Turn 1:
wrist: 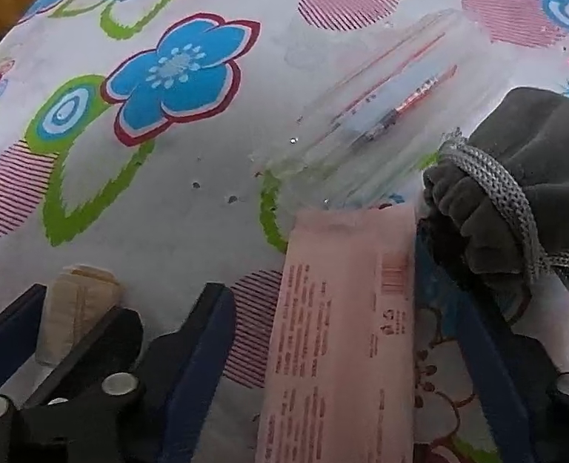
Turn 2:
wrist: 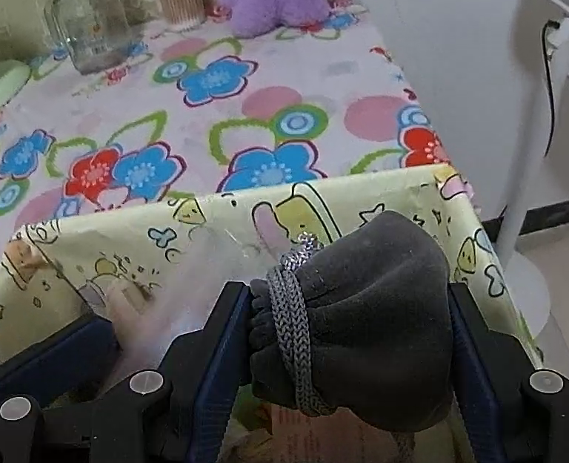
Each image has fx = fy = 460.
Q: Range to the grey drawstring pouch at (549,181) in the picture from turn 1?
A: It's roughly 3.6 inches from the lens.
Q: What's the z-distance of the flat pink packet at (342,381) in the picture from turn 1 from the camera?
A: Somewhere near 4.4 inches.
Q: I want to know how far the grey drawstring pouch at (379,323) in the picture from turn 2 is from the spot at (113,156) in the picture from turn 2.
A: It comes to 13.4 inches.
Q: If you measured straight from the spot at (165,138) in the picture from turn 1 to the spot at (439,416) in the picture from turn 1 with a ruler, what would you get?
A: Around 5.9 inches.
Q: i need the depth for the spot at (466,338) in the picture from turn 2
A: Depth: 3.6 inches.
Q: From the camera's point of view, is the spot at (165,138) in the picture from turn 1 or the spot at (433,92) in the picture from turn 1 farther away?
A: That's the spot at (165,138) in the picture from turn 1.
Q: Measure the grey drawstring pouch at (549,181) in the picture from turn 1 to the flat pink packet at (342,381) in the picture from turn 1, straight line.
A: It's about 2.8 inches.
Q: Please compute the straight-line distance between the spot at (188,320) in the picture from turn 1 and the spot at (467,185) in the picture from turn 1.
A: Looks like 2.9 inches.
